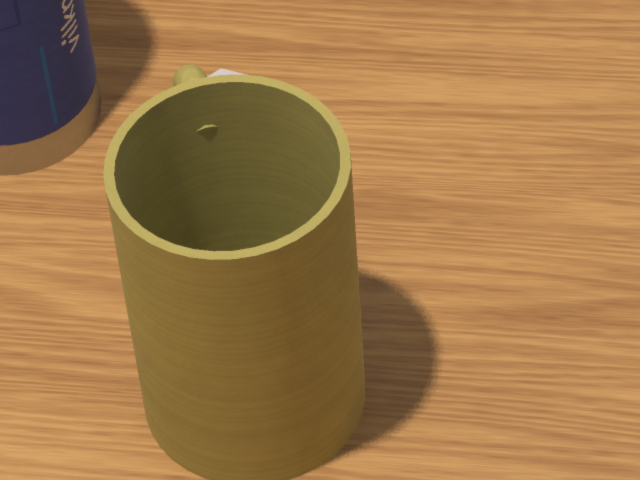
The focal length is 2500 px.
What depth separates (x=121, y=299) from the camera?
2.668 ft

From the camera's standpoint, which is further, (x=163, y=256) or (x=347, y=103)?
(x=347, y=103)

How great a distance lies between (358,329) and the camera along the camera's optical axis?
0.75 m

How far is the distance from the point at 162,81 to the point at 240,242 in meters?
0.12

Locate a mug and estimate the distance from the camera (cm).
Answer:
(248,317), 70.1 cm

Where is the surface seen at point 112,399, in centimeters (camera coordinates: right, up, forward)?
(-6.5, -5.0, 78.7)

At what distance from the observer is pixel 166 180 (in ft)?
2.44

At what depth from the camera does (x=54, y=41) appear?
0.81 m

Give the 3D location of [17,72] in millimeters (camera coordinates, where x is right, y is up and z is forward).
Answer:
(-98, 54, 815)

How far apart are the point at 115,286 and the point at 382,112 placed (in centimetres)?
11.5

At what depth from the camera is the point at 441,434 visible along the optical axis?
2.533ft

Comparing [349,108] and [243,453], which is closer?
[243,453]

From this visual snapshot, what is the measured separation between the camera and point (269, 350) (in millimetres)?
714

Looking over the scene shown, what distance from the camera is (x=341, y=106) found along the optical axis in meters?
0.86

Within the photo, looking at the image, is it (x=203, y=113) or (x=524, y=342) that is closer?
(x=203, y=113)

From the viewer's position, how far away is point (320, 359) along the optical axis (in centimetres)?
73.0

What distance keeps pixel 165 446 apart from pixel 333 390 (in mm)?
60

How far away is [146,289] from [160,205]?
49mm
